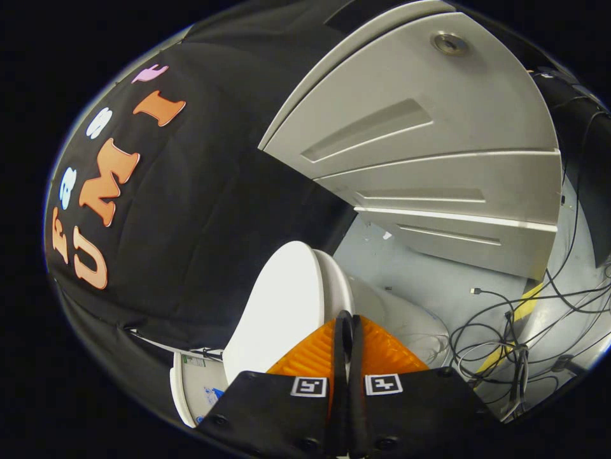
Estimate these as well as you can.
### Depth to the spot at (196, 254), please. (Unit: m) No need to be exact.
Approx. 0.93 meters.

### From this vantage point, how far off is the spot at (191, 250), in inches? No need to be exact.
Approx. 36 inches.

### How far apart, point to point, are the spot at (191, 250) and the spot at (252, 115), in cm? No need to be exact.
Approx. 77 centimeters.

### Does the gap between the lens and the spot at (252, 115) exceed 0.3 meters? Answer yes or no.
Yes.

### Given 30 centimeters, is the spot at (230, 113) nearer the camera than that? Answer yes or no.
No.

